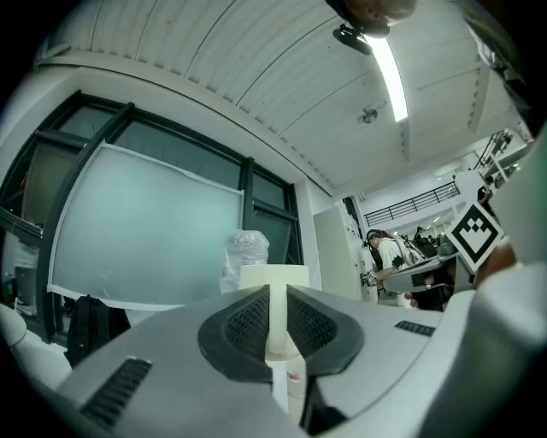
Distance from the cream cup at pixel x=273, y=276 to the surface at x=244, y=213?
136 centimeters
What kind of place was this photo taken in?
It was taken indoors, in a white-walled workspace with large windows and a ribbed ceiling.
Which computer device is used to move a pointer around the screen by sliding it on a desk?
A mouse
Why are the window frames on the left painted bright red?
The window frames aren't red; they are dark, close to black.
dist the surface at x=321, y=188 to the surface at x=294, y=190?
74 centimeters
Tell me how far into the scene the cream cup at pixel x=273, y=276 sits, measured from the camera.
11 centimeters
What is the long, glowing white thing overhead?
It is a ceiling light.
How much is the distance from the surface at x=268, y=156 to the surface at x=179, y=239?
154 centimeters
